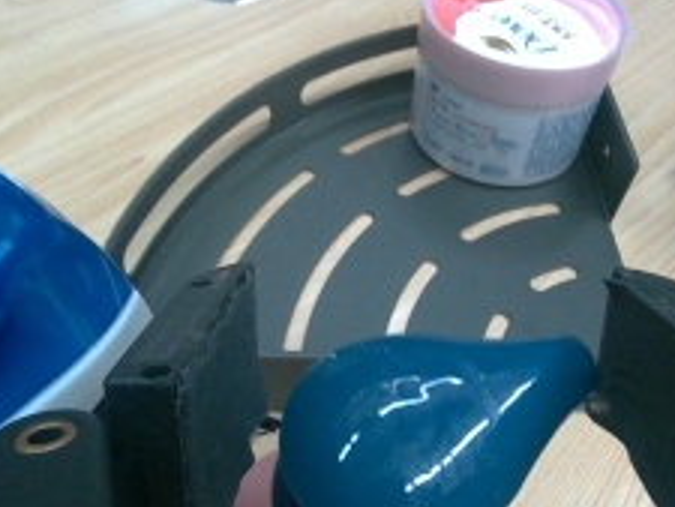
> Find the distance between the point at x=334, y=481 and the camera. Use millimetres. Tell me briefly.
The distance from the camera to the point at x=334, y=481 is 88 mm.
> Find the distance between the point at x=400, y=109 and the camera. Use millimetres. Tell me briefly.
The distance from the camera to the point at x=400, y=109 is 366 mm.
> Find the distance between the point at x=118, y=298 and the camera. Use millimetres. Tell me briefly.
The distance from the camera to the point at x=118, y=298 is 97 mm.
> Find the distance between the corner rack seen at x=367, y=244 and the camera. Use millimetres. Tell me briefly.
The distance from the camera to the corner rack seen at x=367, y=244 is 302 mm.
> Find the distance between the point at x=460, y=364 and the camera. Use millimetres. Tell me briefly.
The distance from the camera to the point at x=460, y=364 is 94 mm.
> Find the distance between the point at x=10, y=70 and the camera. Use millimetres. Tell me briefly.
The distance from the camera to the point at x=10, y=70 is 380 mm.
